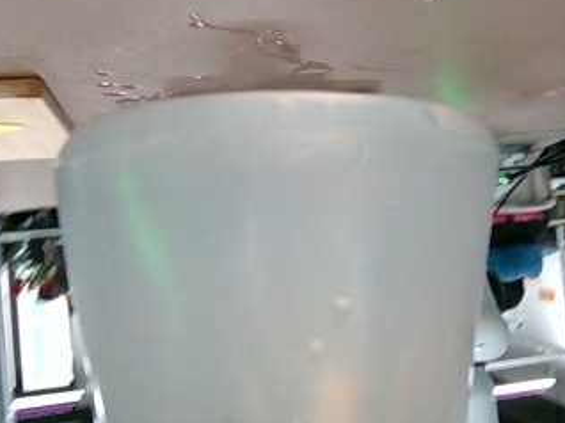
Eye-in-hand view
Does the bottle at pixel (278, 363) lie farther from the camera than the spot at (214, 43)? -> no
I'd like to know the distance between the spot at (214, 43) and the bottle at pixel (278, 363). In mm, please. Leave out the unit. -> 413
What's the distance from my viewpoint to the spot at (302, 226), in mm? Leave out the unit. -> 106
ok so the spot at (397, 36) and the spot at (247, 299), which one is further away from the camera in this shot -> spot at (397, 36)
Estimate how far from the lens the spot at (304, 39) is. In mm, please. Leave out the unit. -> 496
Is the spot at (57, 68) nearer than 200mm to the camera or not? -> no
Can you tell how far the spot at (356, 127) is from the camera, in mm? Leave out the unit. -> 106
